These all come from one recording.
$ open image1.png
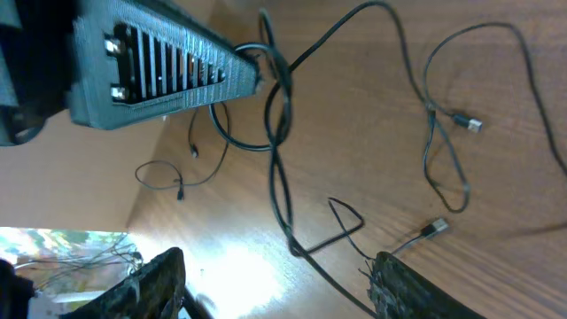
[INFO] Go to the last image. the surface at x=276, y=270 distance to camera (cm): 47.9
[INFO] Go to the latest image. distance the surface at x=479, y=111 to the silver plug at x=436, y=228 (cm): 14.8
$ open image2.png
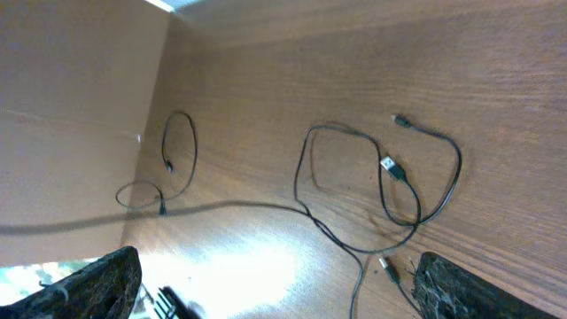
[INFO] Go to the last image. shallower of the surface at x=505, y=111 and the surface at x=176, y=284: surface at x=505, y=111
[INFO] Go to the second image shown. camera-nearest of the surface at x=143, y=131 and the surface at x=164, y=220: surface at x=164, y=220
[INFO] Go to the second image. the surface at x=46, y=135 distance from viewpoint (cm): 76.5
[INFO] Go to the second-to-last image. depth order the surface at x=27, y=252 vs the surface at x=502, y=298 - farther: surface at x=27, y=252
